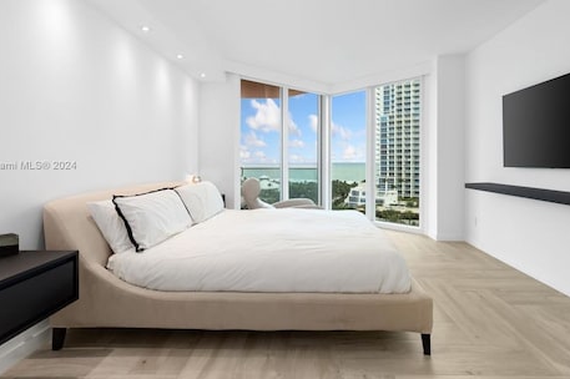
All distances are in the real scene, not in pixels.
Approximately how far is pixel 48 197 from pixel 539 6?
446 centimetres

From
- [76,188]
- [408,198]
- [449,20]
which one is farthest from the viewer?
[408,198]

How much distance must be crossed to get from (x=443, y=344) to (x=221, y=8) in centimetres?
341

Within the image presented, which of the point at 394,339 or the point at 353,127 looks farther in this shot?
the point at 353,127

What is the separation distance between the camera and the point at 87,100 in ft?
9.23

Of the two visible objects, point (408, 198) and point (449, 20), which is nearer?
point (449, 20)

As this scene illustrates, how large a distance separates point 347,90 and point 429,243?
3092mm

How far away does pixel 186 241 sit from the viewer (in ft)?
8.62

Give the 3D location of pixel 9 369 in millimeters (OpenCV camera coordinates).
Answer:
(-1510, 987, 2139)

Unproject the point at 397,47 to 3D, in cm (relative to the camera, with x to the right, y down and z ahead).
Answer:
(151, -189, 435)

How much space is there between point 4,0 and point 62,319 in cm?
191

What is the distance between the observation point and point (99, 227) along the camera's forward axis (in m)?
2.48

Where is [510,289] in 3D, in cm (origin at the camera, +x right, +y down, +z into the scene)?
(205, 90, 301)

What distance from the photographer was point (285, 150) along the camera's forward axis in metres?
6.10

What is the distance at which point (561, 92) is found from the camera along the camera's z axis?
8.83 feet

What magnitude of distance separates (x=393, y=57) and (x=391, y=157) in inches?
66.5

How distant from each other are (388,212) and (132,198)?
435 centimetres

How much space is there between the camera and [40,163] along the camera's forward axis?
7.83 feet

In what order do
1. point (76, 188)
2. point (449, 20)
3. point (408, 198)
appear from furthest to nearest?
point (408, 198), point (449, 20), point (76, 188)

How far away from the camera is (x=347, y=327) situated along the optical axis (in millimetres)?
2113

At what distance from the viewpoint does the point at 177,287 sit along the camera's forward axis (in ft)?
7.36

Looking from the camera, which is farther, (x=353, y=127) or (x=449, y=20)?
(x=353, y=127)

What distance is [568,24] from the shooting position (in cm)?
269
